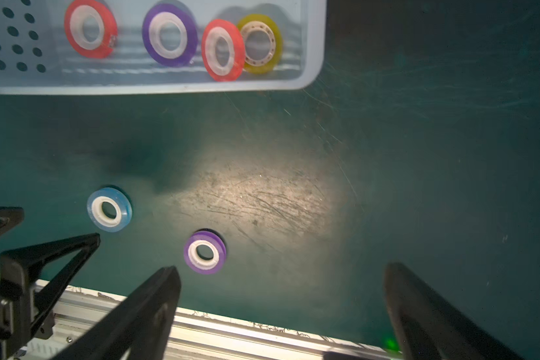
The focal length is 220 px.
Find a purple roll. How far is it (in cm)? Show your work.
Location: (163, 14)
Edge pixels: (144, 20), (195, 52)
Size in pixels = √((195 − 144)² + (52 − 20)²) = 60 px
Real size ≈ 5.8 cm
Depth = focal length × real size ÷ size in pixels = 220 × 5.8 ÷ 60 = 21.3 cm
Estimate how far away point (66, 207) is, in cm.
28.6
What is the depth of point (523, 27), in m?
0.198
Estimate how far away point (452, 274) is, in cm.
25.7
